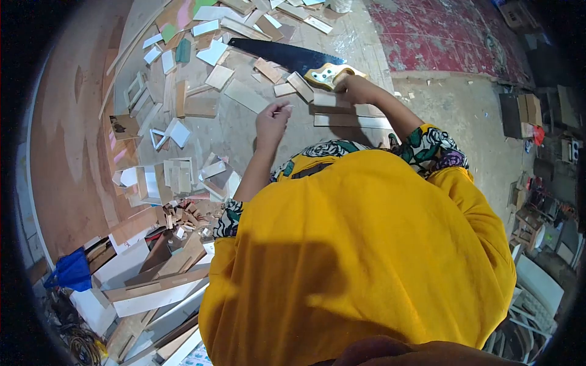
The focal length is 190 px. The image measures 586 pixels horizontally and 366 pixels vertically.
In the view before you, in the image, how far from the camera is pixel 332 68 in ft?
1.41

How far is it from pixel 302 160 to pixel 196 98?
436 millimetres

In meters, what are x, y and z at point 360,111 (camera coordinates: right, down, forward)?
(0.161, -0.219, 0.475)

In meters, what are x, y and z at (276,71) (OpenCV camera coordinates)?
(-0.074, -0.328, 0.443)

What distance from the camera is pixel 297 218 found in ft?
0.70

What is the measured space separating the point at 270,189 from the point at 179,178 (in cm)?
42.6

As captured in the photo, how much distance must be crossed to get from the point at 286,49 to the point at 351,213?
1.641 ft

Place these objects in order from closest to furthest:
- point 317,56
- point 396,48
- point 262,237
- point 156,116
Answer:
point 262,237 < point 317,56 < point 156,116 < point 396,48

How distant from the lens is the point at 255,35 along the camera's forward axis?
1.324 feet

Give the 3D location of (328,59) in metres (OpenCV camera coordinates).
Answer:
(0.072, -0.364, 0.430)

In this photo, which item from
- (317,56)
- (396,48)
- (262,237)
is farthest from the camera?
(396,48)

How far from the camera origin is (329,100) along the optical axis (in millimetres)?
426

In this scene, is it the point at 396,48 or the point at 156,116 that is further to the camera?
the point at 396,48

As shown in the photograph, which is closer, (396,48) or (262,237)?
(262,237)

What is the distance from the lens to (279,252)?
0.634 feet

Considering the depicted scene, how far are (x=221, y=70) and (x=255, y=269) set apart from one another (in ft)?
1.78

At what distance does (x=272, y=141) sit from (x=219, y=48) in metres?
0.39

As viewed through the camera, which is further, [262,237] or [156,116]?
[156,116]

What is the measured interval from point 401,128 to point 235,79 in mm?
466

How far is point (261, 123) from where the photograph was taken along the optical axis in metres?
0.38

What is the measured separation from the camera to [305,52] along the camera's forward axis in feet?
1.41

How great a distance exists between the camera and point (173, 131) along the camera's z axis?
0.49 meters

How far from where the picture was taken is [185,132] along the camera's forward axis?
49.2cm
